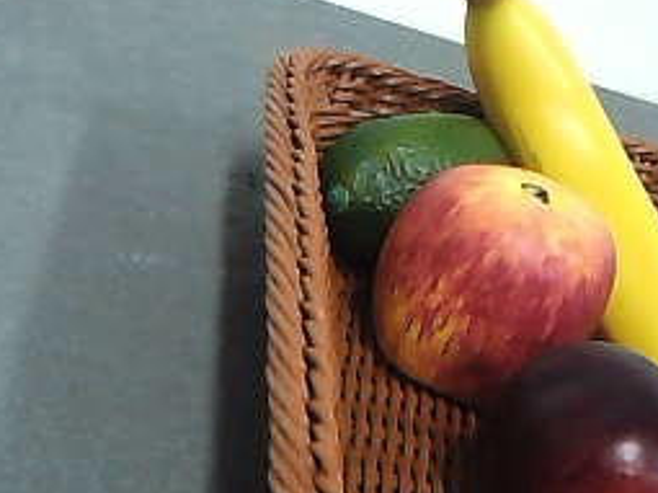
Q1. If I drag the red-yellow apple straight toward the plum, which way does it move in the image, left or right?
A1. right

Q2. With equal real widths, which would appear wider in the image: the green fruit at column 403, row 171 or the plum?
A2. the plum

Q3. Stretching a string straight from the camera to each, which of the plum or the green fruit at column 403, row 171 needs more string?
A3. the green fruit

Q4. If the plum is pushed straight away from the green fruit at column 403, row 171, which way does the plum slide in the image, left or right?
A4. right

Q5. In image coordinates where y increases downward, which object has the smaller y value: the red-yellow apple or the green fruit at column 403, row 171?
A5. the green fruit

